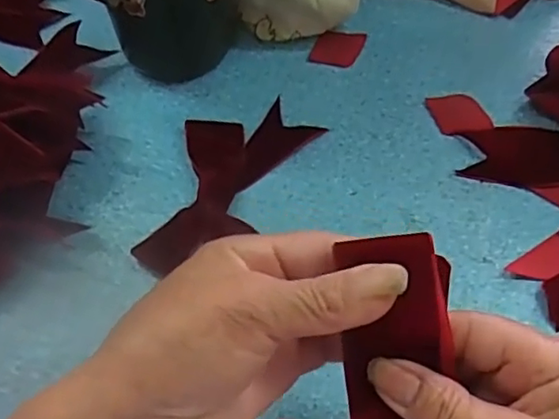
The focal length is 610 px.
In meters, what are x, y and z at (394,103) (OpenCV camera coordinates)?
(0.079, -0.074, 0.422)

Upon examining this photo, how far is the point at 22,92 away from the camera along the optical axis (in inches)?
14.52

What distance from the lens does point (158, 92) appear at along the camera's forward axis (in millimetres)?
441

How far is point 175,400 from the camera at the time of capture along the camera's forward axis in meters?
0.200

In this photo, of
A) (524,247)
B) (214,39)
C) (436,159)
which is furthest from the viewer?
(214,39)

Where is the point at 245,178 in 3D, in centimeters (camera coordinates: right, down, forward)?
(-2.2, -2.0, 39.2)

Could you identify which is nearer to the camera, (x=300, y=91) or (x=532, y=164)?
(x=532, y=164)

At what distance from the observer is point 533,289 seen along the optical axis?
34.5cm

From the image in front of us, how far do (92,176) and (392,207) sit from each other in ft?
0.643

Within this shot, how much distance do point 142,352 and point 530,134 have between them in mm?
303

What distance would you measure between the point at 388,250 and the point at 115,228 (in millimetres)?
207

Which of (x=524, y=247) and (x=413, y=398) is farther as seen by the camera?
(x=524, y=247)

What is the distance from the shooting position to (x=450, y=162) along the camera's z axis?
0.395 meters

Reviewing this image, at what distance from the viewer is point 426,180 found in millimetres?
389

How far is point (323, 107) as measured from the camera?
0.424 metres

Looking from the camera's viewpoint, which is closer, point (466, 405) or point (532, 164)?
point (466, 405)

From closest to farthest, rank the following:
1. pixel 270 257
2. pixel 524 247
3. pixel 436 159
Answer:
pixel 270 257, pixel 524 247, pixel 436 159

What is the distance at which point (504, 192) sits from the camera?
0.379 meters

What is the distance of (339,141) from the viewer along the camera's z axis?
40.8 cm

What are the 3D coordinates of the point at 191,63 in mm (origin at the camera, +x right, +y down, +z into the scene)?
(-63, -104, 439)

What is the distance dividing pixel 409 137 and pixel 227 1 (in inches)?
6.21

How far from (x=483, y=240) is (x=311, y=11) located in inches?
7.73

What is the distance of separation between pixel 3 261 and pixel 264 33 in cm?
23.9
